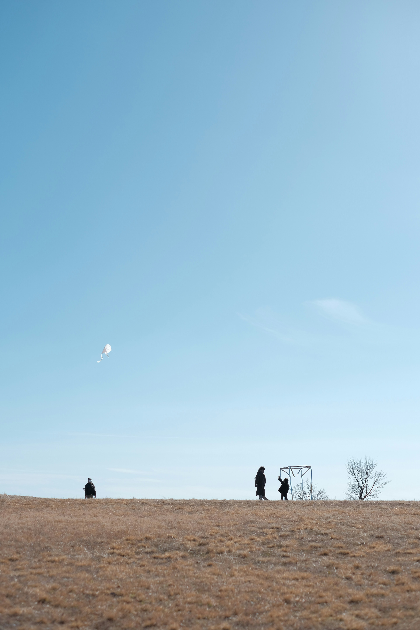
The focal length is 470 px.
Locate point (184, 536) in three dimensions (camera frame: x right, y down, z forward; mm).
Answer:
(-1022, 8966, 19203)

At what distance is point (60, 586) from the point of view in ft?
42.7

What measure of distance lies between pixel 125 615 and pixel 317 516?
13599mm

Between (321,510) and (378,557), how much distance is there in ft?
30.5

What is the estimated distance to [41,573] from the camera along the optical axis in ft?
45.7

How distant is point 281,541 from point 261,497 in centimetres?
1273

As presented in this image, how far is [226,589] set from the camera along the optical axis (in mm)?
13523

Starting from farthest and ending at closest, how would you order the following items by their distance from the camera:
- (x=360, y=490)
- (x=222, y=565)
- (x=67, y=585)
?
(x=360, y=490)
(x=222, y=565)
(x=67, y=585)

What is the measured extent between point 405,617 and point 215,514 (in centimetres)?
1425

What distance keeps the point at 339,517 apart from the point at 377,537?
13.7 ft

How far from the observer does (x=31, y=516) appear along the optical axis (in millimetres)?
22234

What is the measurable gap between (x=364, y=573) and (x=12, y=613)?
10086mm

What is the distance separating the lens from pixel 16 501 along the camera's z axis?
2725cm

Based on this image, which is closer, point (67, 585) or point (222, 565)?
point (67, 585)

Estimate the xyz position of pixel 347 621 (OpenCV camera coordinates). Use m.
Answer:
(3.21, 7.14, 11.03)

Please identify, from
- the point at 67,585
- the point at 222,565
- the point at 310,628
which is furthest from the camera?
the point at 222,565

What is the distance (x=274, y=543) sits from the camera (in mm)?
18219

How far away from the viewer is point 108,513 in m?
24.1

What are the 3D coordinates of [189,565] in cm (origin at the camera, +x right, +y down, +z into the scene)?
(-67, 831, 1571)

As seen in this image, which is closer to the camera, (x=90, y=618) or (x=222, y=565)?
(x=90, y=618)

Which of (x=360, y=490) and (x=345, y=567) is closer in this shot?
(x=345, y=567)

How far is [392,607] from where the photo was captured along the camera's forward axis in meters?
11.9

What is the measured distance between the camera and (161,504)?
91.5 ft
